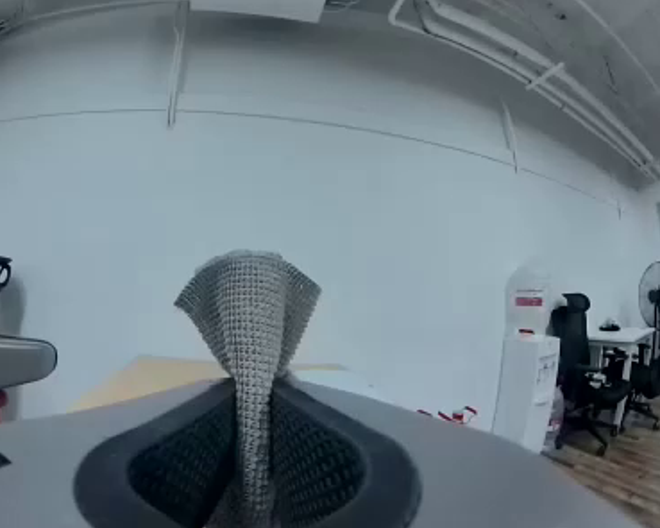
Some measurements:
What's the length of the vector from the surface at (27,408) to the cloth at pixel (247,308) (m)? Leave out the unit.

1.96

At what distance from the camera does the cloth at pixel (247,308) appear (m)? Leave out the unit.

0.10

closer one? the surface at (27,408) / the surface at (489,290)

surface at (27,408)

